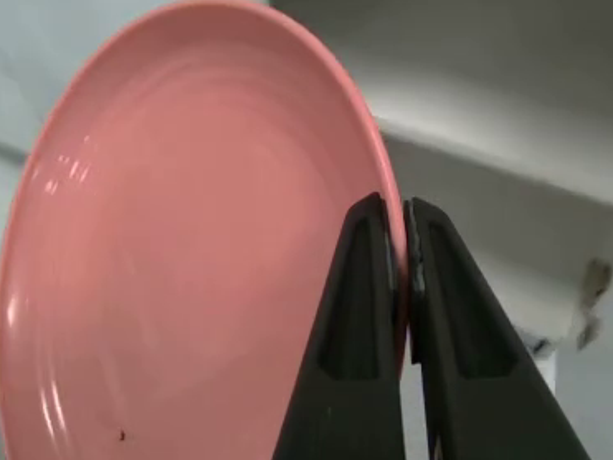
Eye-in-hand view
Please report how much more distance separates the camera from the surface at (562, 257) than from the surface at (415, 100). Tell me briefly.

Looks like 7.4 inches.

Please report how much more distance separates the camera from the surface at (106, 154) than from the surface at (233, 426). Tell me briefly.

Looks like 0.9 inches.

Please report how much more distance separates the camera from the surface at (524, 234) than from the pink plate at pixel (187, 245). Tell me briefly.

Looks like 21.9 inches.

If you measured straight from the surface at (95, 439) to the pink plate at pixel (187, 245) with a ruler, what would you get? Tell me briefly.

It comes to 2.6 inches.

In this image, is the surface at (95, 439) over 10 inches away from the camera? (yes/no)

no

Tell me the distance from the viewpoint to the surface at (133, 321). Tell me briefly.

Roughly 7.1 inches.

